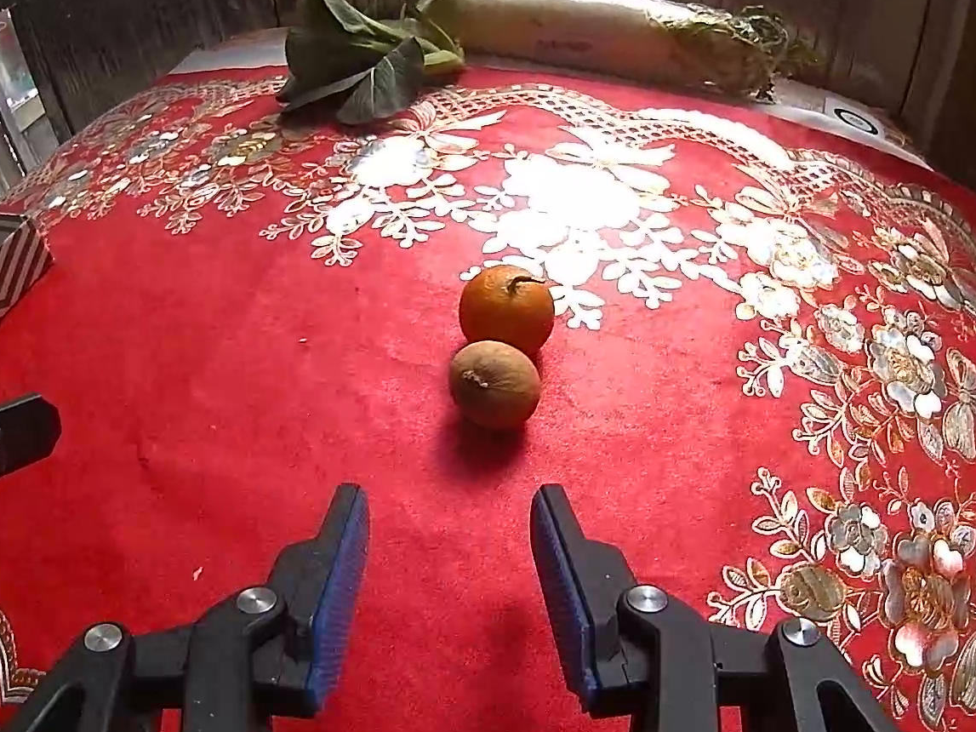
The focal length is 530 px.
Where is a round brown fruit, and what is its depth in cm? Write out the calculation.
Pixel: (495, 383)
Edges: (449, 385), (539, 385)
Apparent span = 539 − 449 = 90 px
Actual span ≈ 2.7 cm
Depth = focal length × actual span / apparent span = 530 × 2.7 / 90 = 15.9 cm
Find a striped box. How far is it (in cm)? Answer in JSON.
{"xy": [18, 260], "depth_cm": 23.1}
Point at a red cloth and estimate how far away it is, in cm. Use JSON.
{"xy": [225, 375], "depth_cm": 18.9}
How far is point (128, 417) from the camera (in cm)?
17.9
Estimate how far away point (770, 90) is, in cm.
29.6
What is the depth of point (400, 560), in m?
0.141
